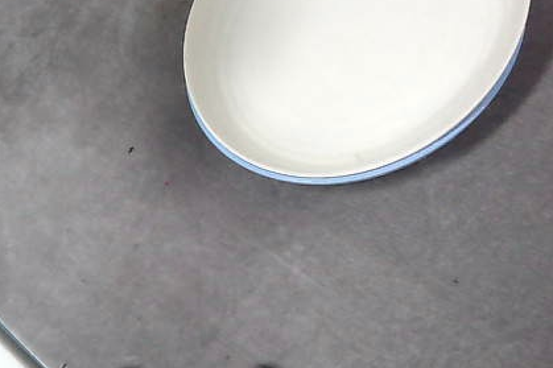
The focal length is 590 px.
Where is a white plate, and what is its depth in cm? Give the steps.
Pixel: (347, 46)
Opposite edges: (185, 55), (515, 55)
Apparent size = 515 - 185 = 330 px
Physical size ≈ 19.6 cm
Depth = focal length · physical size / apparent size = 590 · 19.6 / 330 = 35.0 cm
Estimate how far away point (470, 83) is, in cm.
32.4
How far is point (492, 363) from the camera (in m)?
0.291
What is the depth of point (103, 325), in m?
0.385
